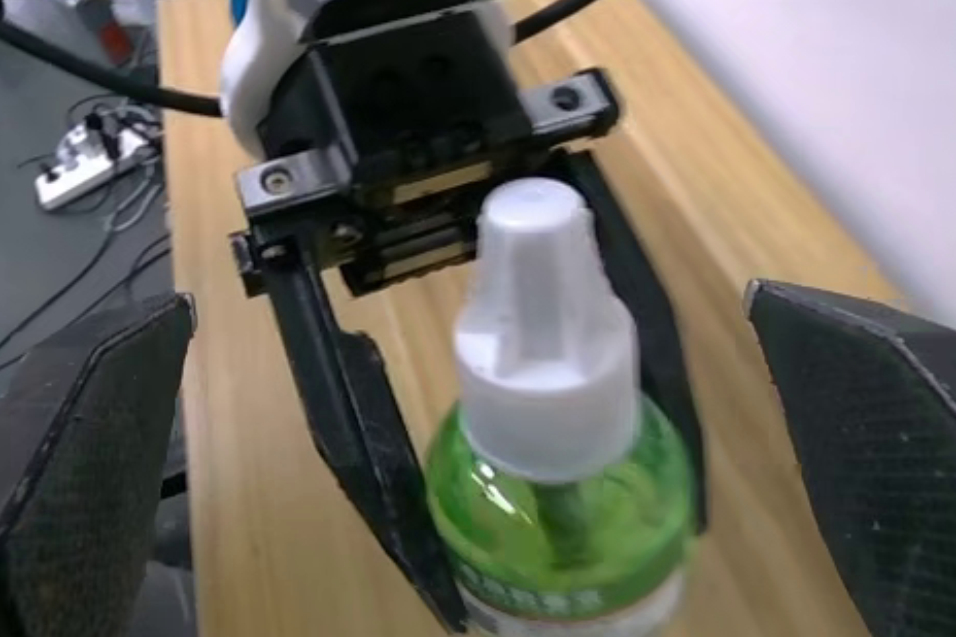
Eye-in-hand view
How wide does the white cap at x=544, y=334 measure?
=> 0.024 meters.
